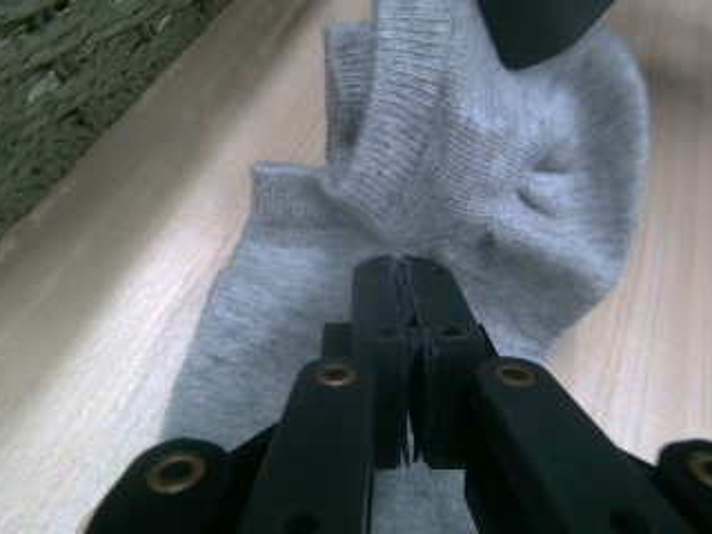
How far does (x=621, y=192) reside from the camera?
9.5 cm

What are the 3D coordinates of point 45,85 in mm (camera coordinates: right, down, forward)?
(-64, -37, 98)

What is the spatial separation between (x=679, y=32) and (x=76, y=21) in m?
0.24

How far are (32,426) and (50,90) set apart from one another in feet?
0.22

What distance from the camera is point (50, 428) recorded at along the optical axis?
0.09m

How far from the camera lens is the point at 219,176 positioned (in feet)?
0.41

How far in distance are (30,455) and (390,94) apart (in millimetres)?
93

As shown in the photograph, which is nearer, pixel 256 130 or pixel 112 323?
pixel 112 323

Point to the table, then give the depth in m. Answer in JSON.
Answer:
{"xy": [83, 334], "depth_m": 0.099}

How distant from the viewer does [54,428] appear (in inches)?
3.55

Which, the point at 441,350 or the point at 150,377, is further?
the point at 150,377

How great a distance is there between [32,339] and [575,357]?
0.411 feet

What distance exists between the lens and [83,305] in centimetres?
10.2

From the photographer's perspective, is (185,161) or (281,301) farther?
(185,161)

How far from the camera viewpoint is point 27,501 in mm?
84

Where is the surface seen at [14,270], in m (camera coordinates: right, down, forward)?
(-0.073, 0.001, 0.102)

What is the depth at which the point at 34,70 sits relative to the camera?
0.09 meters

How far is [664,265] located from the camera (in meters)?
0.15
